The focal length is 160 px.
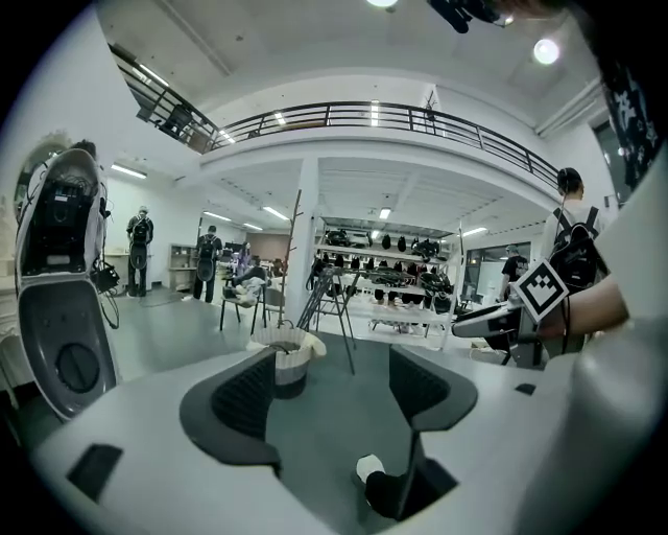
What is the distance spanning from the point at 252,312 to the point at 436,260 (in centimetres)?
285.1

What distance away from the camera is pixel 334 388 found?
1069 millimetres

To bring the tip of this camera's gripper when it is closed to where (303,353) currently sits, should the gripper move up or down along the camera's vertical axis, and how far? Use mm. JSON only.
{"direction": "down", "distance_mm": 493}

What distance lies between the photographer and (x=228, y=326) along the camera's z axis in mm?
1776

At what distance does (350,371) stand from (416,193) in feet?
11.356

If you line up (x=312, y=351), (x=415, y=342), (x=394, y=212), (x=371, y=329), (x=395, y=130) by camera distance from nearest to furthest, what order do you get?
(x=312, y=351)
(x=395, y=130)
(x=415, y=342)
(x=371, y=329)
(x=394, y=212)

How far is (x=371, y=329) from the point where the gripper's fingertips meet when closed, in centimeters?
279.7

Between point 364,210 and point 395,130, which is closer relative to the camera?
point 395,130

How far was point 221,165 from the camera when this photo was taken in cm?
224.8

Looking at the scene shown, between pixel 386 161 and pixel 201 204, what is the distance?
5076mm

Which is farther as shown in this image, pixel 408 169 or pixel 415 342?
pixel 415 342

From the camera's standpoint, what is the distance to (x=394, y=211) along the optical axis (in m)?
3.662

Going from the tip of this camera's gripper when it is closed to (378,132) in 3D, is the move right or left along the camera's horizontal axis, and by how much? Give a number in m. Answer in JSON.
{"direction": "right", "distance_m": 0.584}

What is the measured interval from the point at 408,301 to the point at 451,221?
130.36 inches

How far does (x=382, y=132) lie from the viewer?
5.464ft

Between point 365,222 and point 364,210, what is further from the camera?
point 364,210

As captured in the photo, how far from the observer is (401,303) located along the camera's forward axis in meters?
2.605

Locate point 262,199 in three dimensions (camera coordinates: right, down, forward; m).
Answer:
(-2.139, -2.098, 4.246)

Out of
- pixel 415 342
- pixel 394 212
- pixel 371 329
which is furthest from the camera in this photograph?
pixel 394 212

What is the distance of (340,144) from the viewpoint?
1864mm

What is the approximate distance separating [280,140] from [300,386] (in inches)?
118.33

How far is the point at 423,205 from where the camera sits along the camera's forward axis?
11.262 feet

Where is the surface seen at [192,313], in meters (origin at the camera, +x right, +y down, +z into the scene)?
(-2.122, 0.674, 1.847)

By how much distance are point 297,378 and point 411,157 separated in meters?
2.703

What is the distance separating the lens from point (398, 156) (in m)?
1.740

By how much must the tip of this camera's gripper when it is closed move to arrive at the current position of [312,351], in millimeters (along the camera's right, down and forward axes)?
(-157, 521, 907)

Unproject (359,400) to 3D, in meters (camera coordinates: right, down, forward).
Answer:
(0.187, 0.967, 0.952)
